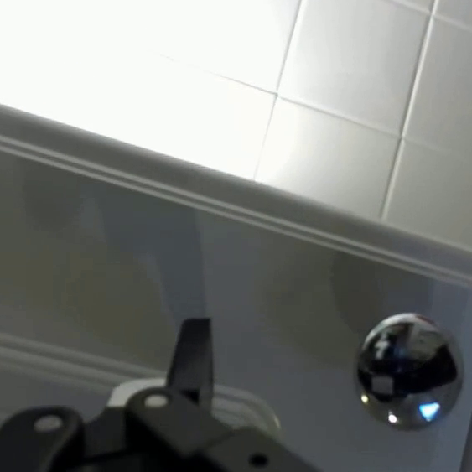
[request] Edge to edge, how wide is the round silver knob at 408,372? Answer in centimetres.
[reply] 2.9 centimetres
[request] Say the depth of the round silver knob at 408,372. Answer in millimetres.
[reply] 167 millimetres
